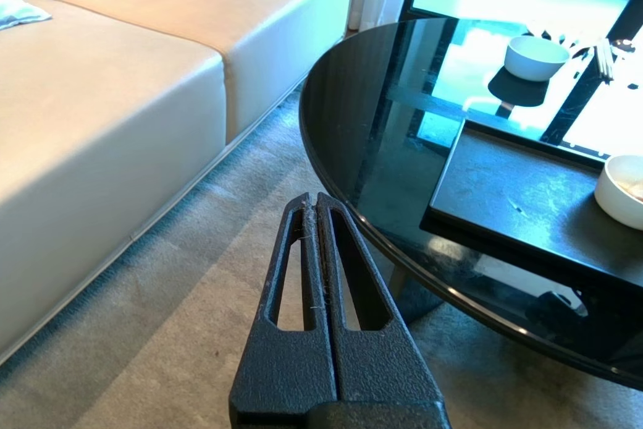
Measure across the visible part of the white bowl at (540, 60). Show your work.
Physical size ≈ 10.4 cm
Edge pixels: (507, 51), (560, 66)
Apparent size = √((560 − 507)² + (66 − 51)²) = 55 px
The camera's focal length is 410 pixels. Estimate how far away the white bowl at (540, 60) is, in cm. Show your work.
Depth = focal length × physical size ÷ apparent size = 410 × 10.4 ÷ 55 = 77.5 cm
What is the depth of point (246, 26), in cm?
101.7
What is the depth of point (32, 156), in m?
0.605
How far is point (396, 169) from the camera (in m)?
0.609
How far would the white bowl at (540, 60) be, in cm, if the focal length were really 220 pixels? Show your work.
Depth = focal length × physical size ÷ apparent size = 220 × 10.4 ÷ 55 = 41.6 cm
